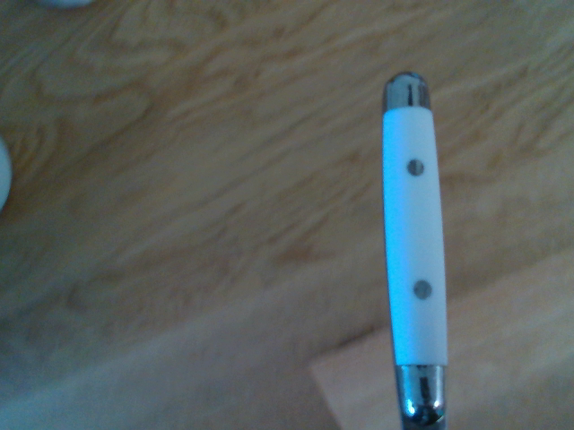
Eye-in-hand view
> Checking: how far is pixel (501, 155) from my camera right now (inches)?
11.6 inches.
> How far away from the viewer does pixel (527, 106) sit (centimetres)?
29.5 centimetres.
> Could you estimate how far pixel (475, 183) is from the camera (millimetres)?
295 millimetres.
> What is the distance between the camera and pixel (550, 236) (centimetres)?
28.8 centimetres.
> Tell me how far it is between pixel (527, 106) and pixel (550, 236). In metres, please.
0.071 metres.
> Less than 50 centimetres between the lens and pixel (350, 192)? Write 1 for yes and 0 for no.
1
